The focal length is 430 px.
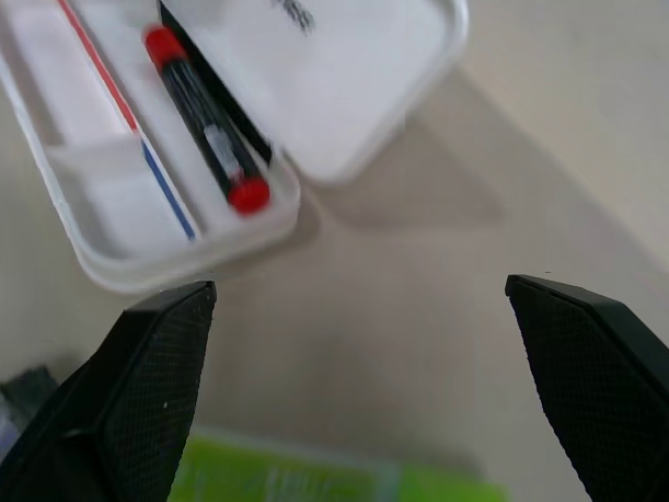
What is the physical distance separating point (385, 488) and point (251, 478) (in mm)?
43

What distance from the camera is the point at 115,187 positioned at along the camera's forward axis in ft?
0.628

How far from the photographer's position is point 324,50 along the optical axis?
0.190 m

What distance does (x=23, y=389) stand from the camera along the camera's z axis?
135mm

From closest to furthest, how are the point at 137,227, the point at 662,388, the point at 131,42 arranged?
the point at 662,388, the point at 137,227, the point at 131,42

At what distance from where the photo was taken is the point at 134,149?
191 millimetres

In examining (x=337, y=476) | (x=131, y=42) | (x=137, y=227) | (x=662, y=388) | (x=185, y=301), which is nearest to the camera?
(x=662, y=388)

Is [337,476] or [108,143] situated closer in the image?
[337,476]

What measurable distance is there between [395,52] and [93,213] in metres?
0.140

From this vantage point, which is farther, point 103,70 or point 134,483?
point 103,70

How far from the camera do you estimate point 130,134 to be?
190 mm

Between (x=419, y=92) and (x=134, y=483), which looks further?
(x=419, y=92)

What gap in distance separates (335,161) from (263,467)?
0.393 feet

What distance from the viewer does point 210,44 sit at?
0.778ft

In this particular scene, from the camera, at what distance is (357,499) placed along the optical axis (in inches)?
5.33

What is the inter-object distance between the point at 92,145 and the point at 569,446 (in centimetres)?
20.1

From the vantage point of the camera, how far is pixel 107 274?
16.4cm

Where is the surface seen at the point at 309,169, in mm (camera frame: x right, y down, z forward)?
(-11, -36, 194)

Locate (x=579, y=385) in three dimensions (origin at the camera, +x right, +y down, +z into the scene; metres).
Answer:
(0.042, 0.023, 0.074)

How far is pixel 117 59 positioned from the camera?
242 millimetres

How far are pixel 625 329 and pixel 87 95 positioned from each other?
0.247 m

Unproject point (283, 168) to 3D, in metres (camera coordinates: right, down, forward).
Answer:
(-0.024, -0.038, 0.200)

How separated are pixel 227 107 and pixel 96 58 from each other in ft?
0.229
